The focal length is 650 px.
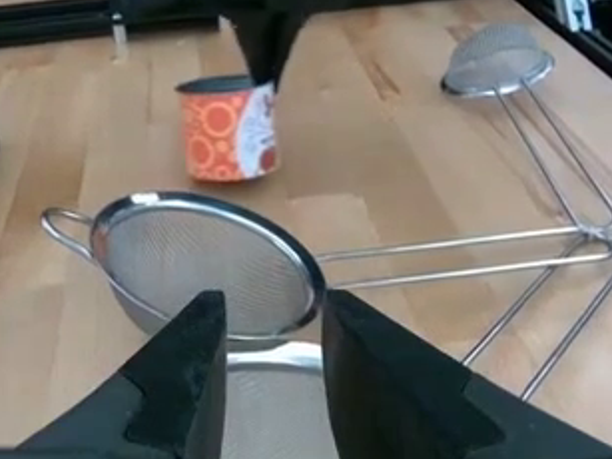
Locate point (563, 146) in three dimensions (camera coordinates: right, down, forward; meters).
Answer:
(0.177, -0.059, 0.479)

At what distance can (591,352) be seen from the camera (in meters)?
0.339

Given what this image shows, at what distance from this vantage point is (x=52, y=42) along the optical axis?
0.625 metres

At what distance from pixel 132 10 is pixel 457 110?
0.883 feet

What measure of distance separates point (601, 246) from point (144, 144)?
0.310 m

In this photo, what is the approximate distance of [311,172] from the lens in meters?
0.452

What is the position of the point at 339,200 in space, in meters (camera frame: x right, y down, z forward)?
(0.020, -0.019, 0.428)

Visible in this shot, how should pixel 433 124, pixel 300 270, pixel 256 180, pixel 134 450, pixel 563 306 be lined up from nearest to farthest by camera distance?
pixel 134 450, pixel 300 270, pixel 563 306, pixel 256 180, pixel 433 124

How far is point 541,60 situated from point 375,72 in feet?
0.427

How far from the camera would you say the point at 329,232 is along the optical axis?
405mm

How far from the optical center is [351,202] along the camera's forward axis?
42.8 centimetres

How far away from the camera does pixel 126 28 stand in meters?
0.634

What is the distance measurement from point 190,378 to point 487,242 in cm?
34.7

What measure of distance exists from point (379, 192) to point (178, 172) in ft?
0.459

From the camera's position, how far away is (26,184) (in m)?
0.441

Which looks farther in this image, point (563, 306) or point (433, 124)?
point (433, 124)

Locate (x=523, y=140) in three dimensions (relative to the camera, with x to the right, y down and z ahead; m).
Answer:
(0.152, -0.064, 0.483)

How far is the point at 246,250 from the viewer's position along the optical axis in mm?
335

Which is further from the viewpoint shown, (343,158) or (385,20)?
(385,20)

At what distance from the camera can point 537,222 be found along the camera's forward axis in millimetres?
414

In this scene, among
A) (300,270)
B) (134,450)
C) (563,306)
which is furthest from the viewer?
(563,306)

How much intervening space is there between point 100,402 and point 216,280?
25.6 cm

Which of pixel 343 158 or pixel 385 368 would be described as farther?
pixel 343 158
